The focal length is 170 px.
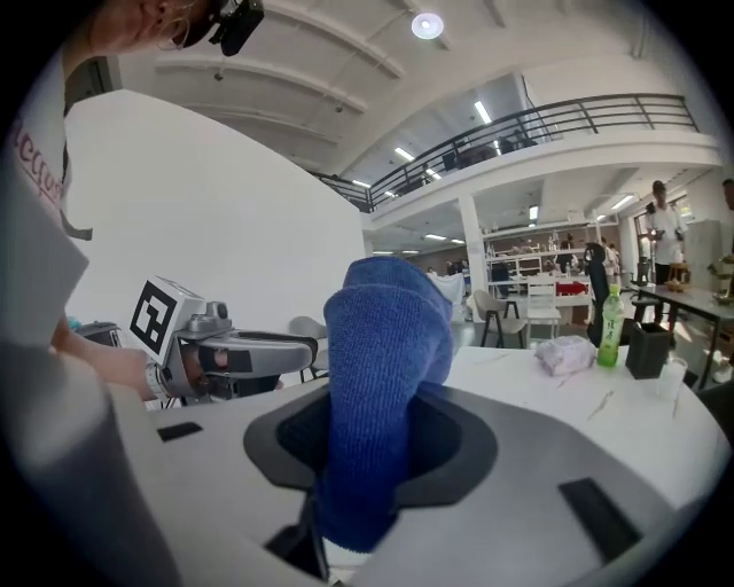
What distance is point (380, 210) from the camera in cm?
374.4

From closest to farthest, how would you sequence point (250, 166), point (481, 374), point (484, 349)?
point (481, 374), point (484, 349), point (250, 166)

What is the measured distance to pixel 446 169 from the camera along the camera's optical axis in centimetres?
313.3

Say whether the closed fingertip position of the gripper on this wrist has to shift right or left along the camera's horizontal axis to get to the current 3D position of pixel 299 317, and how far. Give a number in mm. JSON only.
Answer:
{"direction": "left", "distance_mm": 677}

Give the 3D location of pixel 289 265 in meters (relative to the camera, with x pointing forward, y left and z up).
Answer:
(1.566, 0.780, 0.271)

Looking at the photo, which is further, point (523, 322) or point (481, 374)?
point (523, 322)

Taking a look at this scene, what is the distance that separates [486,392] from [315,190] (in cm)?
218.4

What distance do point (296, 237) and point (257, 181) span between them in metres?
0.688

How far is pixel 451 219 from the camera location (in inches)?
163.85

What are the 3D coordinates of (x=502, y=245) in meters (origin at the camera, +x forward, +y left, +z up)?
(4.901, -4.486, 1.613)

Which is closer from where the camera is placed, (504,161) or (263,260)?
(263,260)

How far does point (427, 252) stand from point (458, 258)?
3.947 feet

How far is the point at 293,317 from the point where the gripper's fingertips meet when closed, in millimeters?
1668

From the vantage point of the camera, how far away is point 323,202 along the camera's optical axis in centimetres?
181.8

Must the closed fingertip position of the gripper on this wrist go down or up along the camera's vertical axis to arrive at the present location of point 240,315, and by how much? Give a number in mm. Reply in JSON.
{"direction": "down", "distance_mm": 138}

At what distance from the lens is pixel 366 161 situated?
16.757 feet

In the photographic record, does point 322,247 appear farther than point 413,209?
No

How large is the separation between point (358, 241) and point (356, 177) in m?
5.364

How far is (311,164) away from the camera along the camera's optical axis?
5.165 meters

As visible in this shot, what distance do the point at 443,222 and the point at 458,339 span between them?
344.9cm

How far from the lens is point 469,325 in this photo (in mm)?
2798

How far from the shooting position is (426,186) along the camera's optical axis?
2874 mm

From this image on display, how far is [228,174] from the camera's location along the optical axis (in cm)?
112.3

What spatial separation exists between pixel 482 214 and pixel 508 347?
10.847ft

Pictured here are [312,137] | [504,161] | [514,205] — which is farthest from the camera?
[312,137]

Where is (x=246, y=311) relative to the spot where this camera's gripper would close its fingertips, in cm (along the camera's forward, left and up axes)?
(118.7, 106.2, -10.0)

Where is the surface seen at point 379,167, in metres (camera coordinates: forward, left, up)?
(5.518, -0.318, 4.614)
